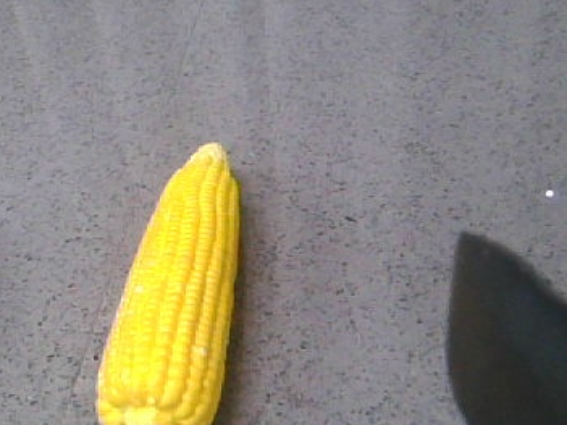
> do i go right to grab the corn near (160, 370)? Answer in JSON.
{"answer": false}
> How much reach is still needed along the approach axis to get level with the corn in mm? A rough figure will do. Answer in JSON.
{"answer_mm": 158}
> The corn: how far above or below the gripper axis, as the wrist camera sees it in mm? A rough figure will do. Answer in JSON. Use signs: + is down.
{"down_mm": 134}
